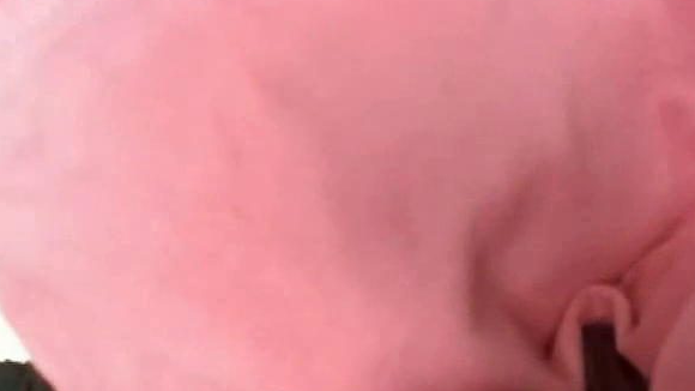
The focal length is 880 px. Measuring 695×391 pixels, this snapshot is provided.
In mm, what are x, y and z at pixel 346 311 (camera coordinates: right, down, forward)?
(0, 24, 179)

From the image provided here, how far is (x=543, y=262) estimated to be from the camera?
6.92 inches

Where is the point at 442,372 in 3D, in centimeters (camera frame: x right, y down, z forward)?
(1.9, 3.5, 17.1)

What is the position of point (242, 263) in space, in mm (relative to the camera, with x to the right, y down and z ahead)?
(-21, 14, 184)

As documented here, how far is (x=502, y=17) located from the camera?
179 mm

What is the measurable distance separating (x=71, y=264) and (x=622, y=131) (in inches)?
4.53

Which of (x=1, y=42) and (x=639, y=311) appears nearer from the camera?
(x=639, y=311)

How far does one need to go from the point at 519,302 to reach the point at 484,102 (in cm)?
4.2

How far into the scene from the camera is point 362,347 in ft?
0.58

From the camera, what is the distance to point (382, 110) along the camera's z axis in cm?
18.3

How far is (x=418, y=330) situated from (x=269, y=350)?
31 millimetres

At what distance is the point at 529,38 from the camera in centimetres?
17.9

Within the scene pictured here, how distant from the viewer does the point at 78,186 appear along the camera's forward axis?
0.608ft

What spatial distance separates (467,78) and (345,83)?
2.5 cm

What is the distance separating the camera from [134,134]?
185 mm

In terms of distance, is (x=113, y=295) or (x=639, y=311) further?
(x=113, y=295)

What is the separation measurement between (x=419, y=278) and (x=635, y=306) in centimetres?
4.4

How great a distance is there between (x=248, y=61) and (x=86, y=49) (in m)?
0.03

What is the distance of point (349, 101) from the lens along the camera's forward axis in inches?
7.22

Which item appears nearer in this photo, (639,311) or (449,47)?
(639,311)

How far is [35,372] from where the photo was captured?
0.805ft
